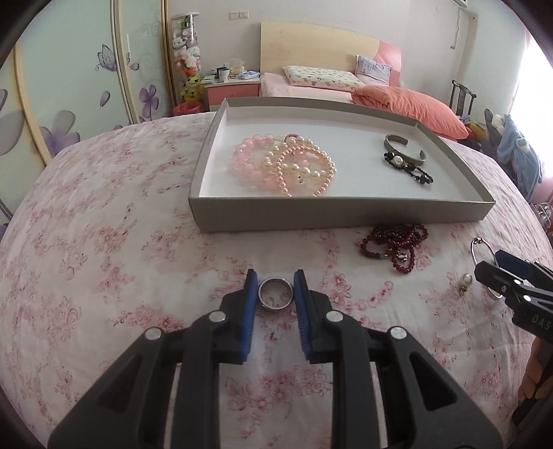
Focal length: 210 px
Please compare the spot at x=318, y=321 and the spot at x=423, y=239 and say which is nearer to the camera.
the spot at x=318, y=321
Along the viewing direction, how far away is the pink floral bedspread at x=104, y=242? (in m)
0.138 meters
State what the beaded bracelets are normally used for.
wearing on the wrist as jewelry
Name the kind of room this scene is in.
a bedroom
So how far is the grey tray at x=311, y=216 from the pink floral bedspread at x=104, y=242? (in m)
0.173 meters
Is the separation between the grey tray at x=311, y=216 and the camera under 0.3 meters?
yes
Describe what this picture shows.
Black gripper fingers reach over a pink floral cloth where beaded bracelets and bangles lie in and around a grey tray, with a bed in the background.
